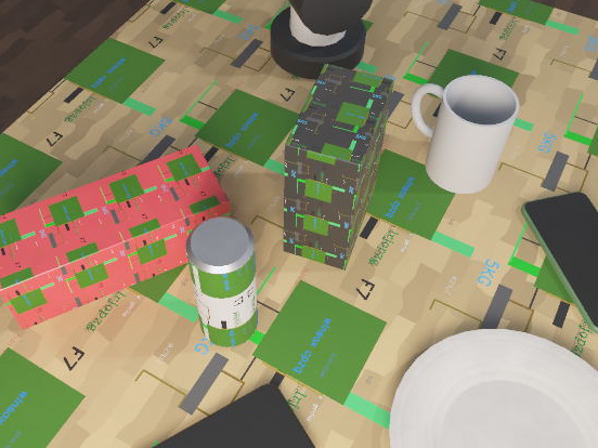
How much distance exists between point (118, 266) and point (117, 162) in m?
0.166

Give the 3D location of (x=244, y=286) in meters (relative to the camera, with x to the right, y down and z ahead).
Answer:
(-0.043, 0.049, 0.539)

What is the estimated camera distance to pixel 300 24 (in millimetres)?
789

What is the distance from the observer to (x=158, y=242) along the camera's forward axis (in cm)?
61.8

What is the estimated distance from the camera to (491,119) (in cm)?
71.6

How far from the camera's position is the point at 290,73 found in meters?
0.821

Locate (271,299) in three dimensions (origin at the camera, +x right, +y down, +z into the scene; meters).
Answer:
(-0.026, 0.071, 0.646)

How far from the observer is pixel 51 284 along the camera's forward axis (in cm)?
58.8

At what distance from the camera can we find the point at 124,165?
0.737 meters

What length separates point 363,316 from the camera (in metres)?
0.638

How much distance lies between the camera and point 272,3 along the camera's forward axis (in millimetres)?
908

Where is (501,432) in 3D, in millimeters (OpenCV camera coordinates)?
(165, 170, 576)

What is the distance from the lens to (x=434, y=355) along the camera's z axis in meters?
0.603

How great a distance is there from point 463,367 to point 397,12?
504mm
